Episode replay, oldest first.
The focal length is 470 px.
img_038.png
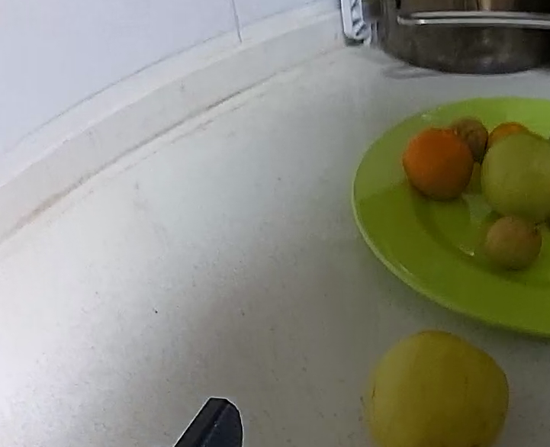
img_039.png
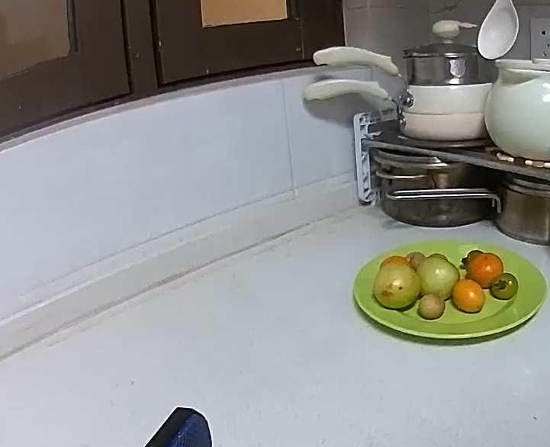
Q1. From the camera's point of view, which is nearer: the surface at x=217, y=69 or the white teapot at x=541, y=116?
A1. the white teapot at x=541, y=116

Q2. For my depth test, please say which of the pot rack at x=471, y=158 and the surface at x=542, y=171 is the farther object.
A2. the pot rack at x=471, y=158

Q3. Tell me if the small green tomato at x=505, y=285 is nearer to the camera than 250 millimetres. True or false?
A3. false

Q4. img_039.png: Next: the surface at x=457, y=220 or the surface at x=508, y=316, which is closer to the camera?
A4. the surface at x=508, y=316

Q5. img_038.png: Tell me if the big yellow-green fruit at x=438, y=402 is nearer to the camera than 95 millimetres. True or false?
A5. false

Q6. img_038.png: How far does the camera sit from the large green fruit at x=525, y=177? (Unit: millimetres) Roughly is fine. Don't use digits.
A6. two hundred four millimetres

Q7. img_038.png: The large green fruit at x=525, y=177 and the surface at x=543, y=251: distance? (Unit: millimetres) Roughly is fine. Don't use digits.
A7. forty millimetres

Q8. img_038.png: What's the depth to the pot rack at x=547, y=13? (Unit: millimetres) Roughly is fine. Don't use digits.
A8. three hundred fifty-one millimetres

